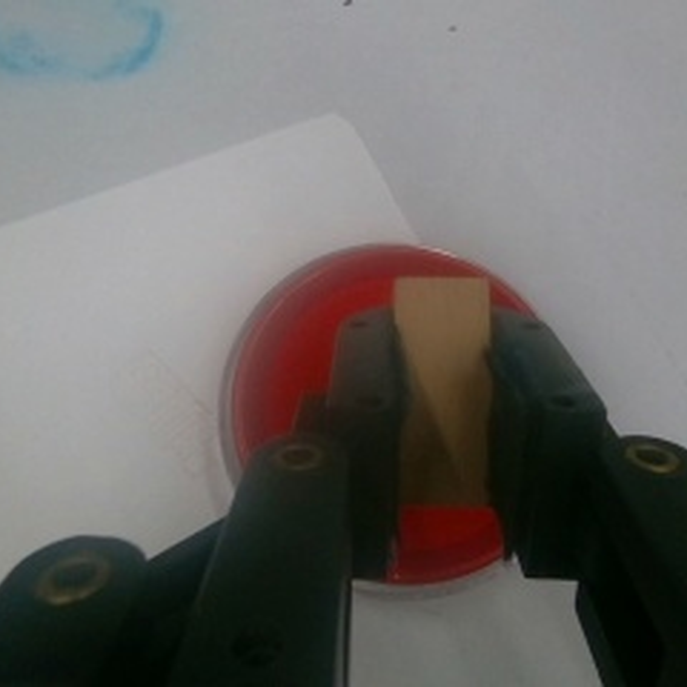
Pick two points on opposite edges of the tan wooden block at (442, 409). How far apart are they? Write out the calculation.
True size ≈ 3.5 cm
Endpoints: (442, 279), (442, 505)
Size in pixels = 505 − 279 = 226 px
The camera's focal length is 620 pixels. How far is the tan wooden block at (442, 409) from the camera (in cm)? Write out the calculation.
Depth = focal length × true size ÷ size in pixels = 620 × 3.5 ÷ 226 = 9.6 cm
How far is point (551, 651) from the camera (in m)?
0.136
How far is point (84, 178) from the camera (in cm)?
15.9
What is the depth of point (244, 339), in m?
0.136
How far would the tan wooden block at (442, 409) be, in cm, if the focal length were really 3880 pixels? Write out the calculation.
Depth = focal length × true size ÷ size in pixels = 3880 × 3.5 ÷ 226 = 60.1 cm
